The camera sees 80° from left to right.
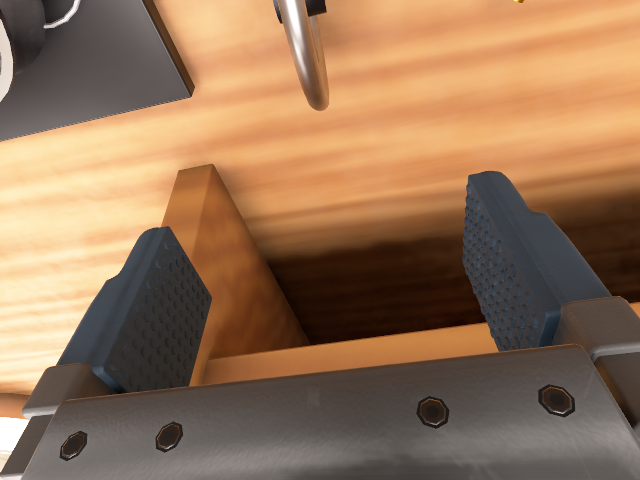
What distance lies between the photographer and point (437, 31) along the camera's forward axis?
30.5cm

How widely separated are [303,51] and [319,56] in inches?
3.93

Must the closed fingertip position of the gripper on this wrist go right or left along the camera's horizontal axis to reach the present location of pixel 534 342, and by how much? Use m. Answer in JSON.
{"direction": "right", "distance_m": 0.045}

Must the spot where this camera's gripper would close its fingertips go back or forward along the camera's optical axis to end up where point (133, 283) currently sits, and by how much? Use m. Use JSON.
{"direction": "back", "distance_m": 0.025}

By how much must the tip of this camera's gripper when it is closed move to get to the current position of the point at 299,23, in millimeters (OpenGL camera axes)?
(-10, 99, -40)

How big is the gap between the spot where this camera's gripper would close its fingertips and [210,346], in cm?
22.8

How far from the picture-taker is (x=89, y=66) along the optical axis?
0.297 metres

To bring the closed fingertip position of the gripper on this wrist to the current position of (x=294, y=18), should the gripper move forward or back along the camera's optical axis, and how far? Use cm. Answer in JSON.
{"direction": "forward", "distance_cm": 3.9}

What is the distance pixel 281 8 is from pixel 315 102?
0.179 ft

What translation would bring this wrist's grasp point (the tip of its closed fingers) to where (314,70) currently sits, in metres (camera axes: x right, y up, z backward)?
(-0.004, 0.087, -0.060)

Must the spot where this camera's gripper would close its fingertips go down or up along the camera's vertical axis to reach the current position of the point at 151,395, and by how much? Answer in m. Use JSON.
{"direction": "down", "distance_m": 0.027}

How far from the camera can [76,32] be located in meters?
0.278

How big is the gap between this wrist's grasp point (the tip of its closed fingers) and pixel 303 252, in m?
0.383

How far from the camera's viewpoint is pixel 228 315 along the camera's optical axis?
36.8cm

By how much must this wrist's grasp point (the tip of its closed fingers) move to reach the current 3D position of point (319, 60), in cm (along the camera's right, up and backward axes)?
(-0.1, 12.8, -13.6)

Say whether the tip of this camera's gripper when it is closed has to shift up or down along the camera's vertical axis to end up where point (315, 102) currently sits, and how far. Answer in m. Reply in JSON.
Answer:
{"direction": "up", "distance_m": 0.079}

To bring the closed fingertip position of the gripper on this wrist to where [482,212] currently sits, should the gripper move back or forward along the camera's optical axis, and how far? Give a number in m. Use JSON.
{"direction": "back", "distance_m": 0.027}

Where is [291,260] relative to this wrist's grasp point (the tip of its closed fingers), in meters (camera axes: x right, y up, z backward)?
(-0.040, -0.027, -0.394)

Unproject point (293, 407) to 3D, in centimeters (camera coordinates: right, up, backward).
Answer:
(-0.4, -2.8, -6.3)

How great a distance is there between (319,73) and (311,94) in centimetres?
1.2
